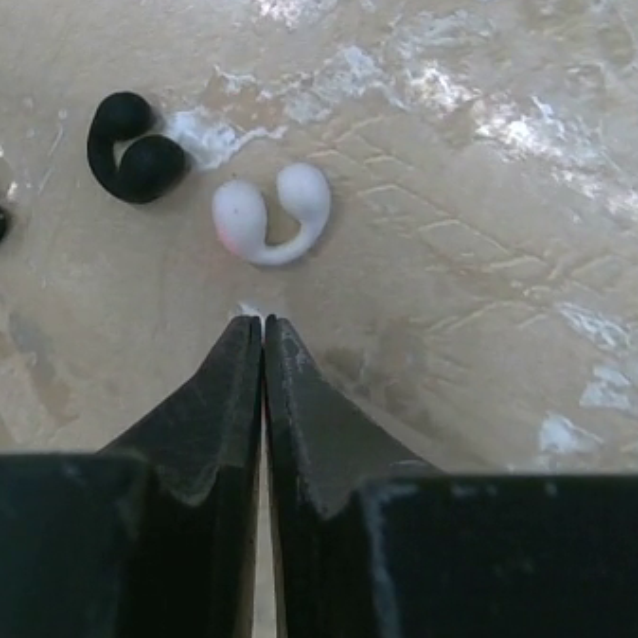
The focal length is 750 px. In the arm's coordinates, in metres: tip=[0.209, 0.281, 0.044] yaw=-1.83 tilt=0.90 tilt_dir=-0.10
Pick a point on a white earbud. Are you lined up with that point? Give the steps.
White earbud: at (237, 214)
Where the gripper would land, going straight down: (290, 318)
Error right in the picture ≈ -0.011 m
Error up in the picture ≈ 0.025 m
Picture right, in the arm's axes = (cos(yaw), sin(yaw)) = (cos(-1.83), sin(-1.83)) = (-0.256, -0.967)
Picture up, in the arm's axes = (-sin(yaw), cos(yaw)) = (0.967, -0.256)
Move = error right × picture right + error up × picture up = -0.011 × (-0.256, -0.967) + 0.025 × (0.967, -0.256) = (0.027, 0.004) m
New position = tip + move = (0.209, 0.281) + (0.027, 0.004) = (0.236, 0.285) m
Length of the move = √(0.027² + 0.004²) = 0.027 m
Lined up (within 0.02 m)? 0.027 ≥ 0.02, so no
